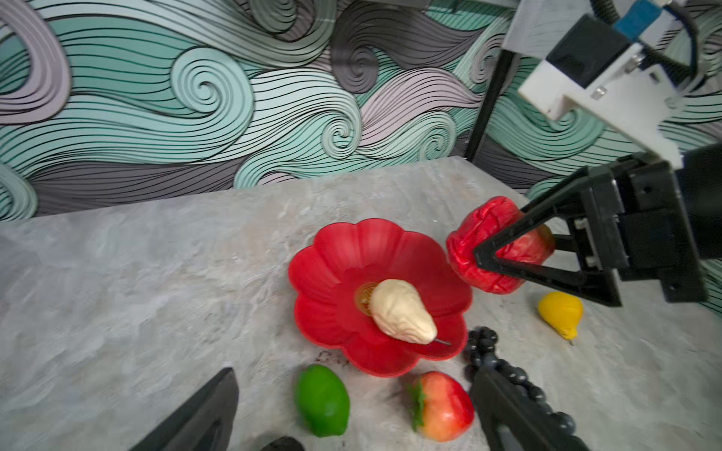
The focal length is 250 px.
[request] Is the strawberry at pixel <445, 407> farther from the gripper's fingertips than 80 millimetres, taking the shortest straight path?
[reply] Yes.
[request] Does going left move the gripper away from the dark fruit at pixel <487, 346>?
[reply] Yes.
[request] In the direction the gripper is pointing, would moving 400 millimetres take the fingertips beyond the dark fruit at pixel <487, 346>?
[reply] Yes.
